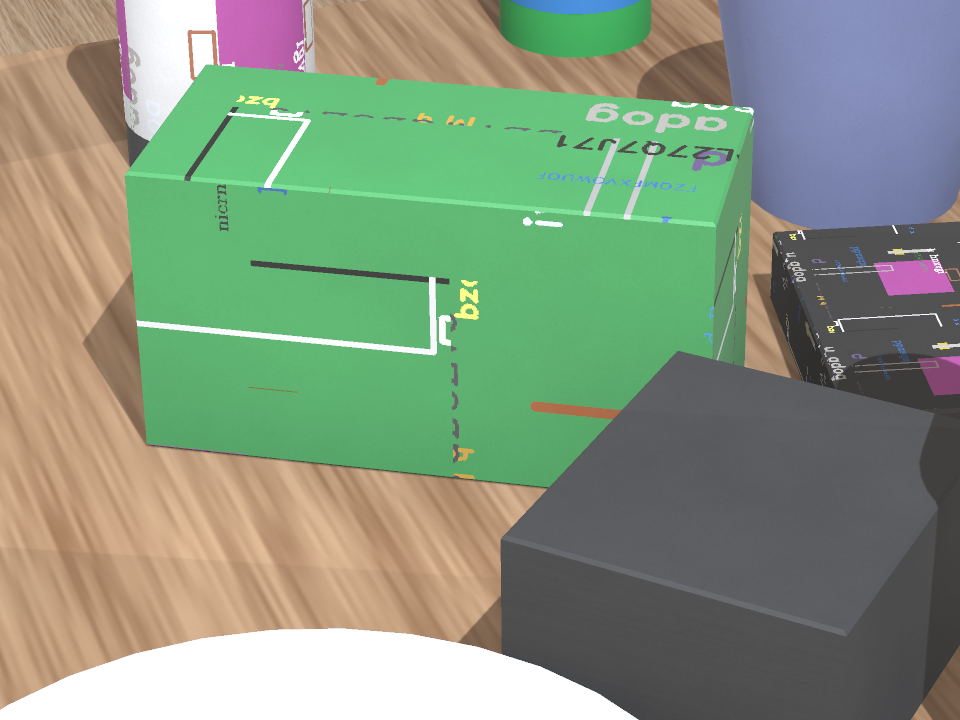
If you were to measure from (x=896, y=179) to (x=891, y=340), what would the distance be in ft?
0.32

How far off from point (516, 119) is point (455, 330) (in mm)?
58

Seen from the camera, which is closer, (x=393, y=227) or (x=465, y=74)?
(x=393, y=227)

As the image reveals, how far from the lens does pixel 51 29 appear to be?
2.93 meters

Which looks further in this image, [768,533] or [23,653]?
[23,653]

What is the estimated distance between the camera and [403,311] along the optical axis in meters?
0.68

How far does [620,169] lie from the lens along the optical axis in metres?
0.67

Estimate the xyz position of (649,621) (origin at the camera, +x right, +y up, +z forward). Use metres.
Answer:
(0.034, -0.053, 0.576)

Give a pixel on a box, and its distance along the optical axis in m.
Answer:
(427, 267), 0.671 m

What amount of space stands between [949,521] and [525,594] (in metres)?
0.09

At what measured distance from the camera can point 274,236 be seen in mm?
676

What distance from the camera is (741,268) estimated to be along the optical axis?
27.94 inches

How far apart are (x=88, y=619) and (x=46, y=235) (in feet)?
0.63

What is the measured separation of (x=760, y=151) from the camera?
0.81 metres

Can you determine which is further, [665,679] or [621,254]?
[621,254]

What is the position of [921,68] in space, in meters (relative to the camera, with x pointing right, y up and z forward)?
(0.119, 0.079, 0.775)

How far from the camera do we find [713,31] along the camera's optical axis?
934mm

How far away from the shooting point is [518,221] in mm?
659
